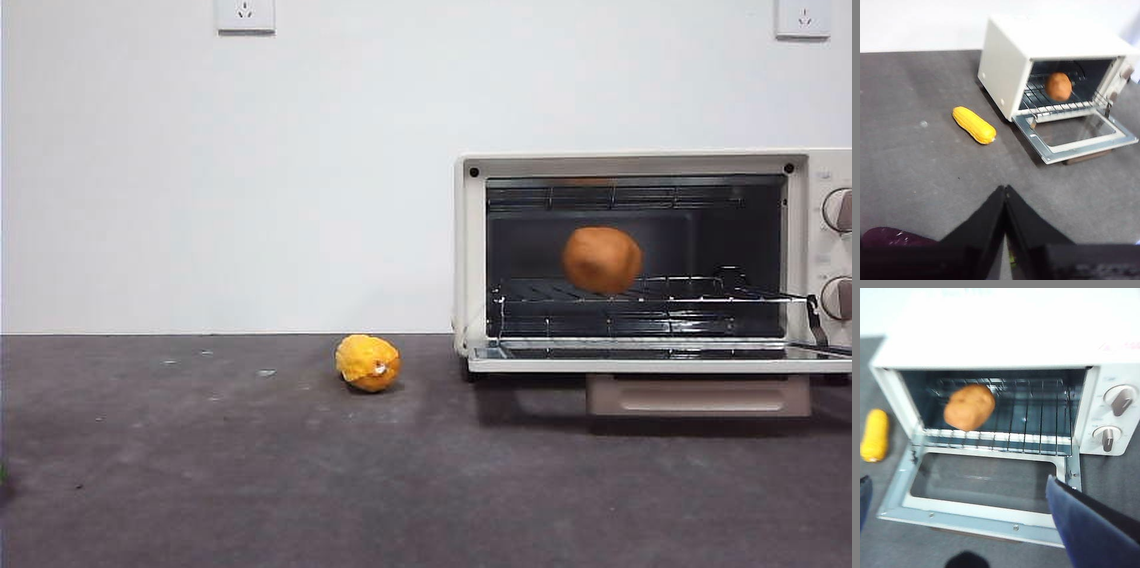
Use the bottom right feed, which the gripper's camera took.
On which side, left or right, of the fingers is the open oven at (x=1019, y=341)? right
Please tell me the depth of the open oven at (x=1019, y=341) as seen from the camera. 13.7 inches
